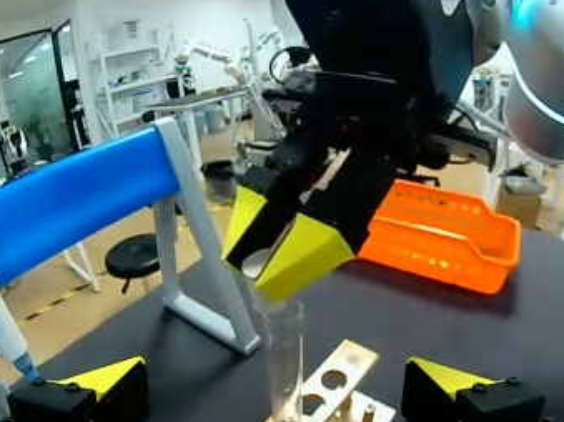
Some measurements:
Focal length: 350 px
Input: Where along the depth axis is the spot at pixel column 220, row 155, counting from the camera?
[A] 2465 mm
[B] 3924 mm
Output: B
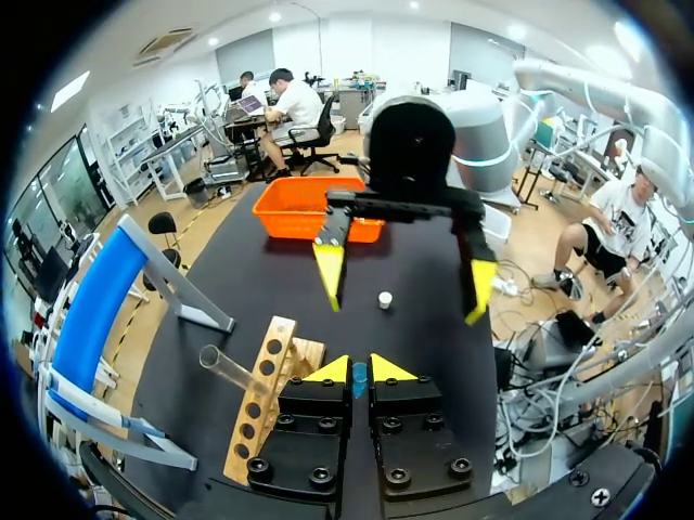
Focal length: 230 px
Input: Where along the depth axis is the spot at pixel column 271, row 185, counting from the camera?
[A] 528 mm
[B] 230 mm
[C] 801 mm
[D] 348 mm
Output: A
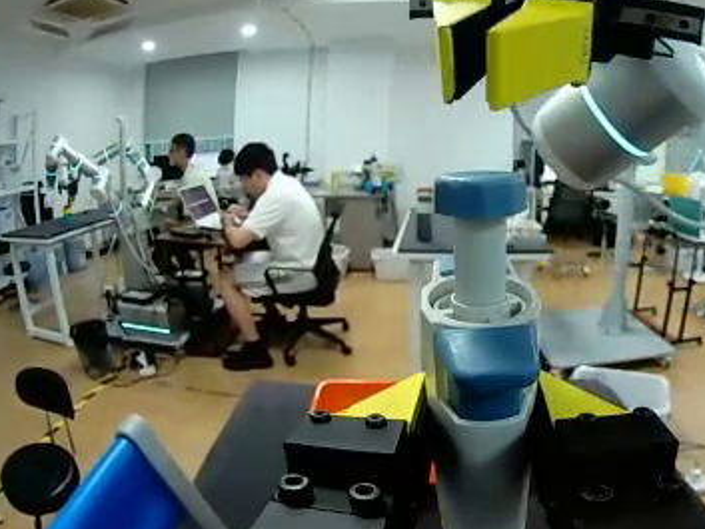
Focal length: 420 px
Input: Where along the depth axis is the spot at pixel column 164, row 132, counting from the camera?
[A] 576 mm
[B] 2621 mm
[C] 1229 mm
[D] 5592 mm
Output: D
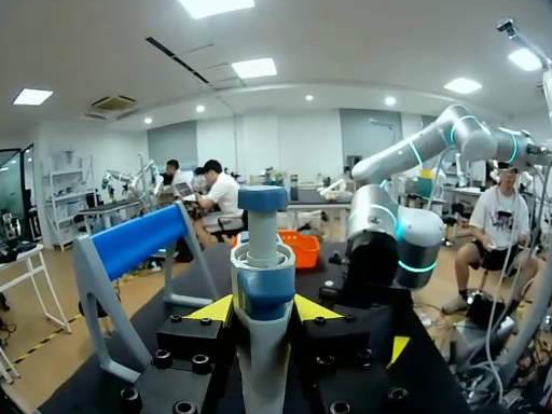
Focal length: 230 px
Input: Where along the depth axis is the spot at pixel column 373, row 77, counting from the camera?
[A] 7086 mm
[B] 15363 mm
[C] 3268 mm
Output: C
